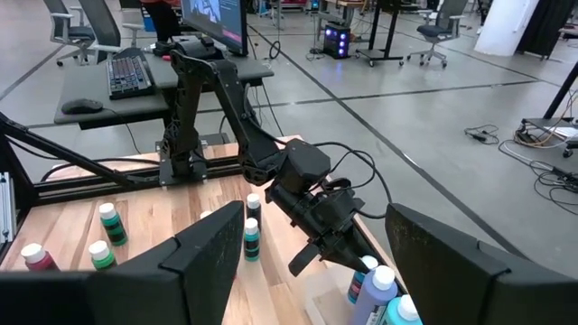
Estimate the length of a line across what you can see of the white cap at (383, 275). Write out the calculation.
Physical size: about 3.3 cm
Edge pixels: (377, 288), (388, 267)
Size in the image = sqrt((388 - 377)^2 + (288 - 267)^2) = 24 px
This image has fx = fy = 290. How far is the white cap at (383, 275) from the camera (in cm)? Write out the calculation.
Distance from the camera = focal length * physical size / size in the image = 290 * 3.3 / 24 = 39.9 cm
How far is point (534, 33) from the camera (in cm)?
527.1
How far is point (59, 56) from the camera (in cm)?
428.8
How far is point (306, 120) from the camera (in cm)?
310.5
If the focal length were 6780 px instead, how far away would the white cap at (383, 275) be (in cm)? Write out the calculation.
Distance from the camera = focal length * physical size / size in the image = 6780 * 3.3 / 24 = 932.2 cm
